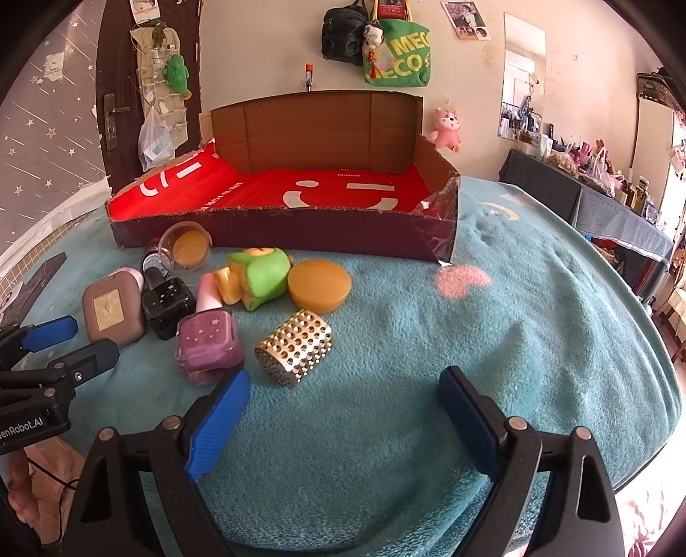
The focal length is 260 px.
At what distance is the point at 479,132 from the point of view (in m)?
1.12

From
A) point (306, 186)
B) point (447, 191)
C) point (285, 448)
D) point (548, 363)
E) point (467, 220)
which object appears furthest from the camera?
point (306, 186)

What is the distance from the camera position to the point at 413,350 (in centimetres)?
13.2

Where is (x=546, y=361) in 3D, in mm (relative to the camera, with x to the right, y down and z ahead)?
(124, 39, 121)

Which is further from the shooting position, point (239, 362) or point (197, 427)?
point (239, 362)

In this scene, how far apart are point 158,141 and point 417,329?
1.31m

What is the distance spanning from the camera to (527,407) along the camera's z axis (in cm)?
10.0

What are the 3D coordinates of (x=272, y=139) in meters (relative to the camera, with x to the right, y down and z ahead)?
(-0.111, -0.248, 0.345)

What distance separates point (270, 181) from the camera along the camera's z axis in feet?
1.11

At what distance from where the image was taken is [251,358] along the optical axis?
12.7cm

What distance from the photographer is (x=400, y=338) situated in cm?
13.8

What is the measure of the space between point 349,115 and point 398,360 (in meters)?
0.35

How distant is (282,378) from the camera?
10.9 centimetres

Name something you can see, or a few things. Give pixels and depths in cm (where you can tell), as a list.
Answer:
- orange disc [320,285]: 14.8 cm
- clear cup [187,247]
- purple bottle [208,345]: 11.1 cm
- gold studded cylinder [296,347]: 10.8 cm
- red-lined cardboard box [300,227]: 18.4 cm
- green-and-yellow toy [257,279]: 13.8 cm

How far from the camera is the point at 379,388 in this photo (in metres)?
0.12

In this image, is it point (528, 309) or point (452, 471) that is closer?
point (452, 471)

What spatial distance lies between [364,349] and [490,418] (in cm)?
7.5

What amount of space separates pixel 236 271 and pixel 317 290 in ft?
0.16
